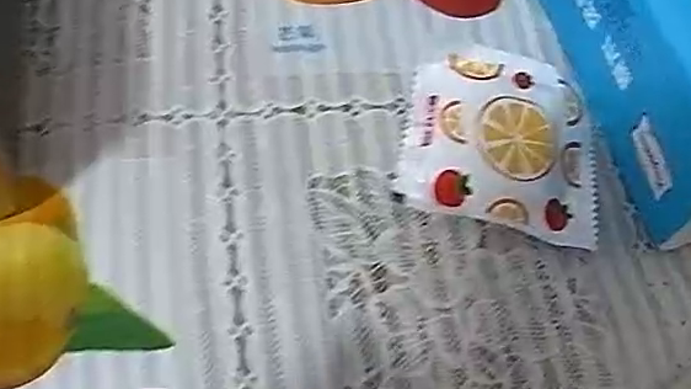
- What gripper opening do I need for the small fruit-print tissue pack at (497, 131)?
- 5.9 cm.
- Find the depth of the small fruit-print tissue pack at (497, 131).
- 22.9 cm.
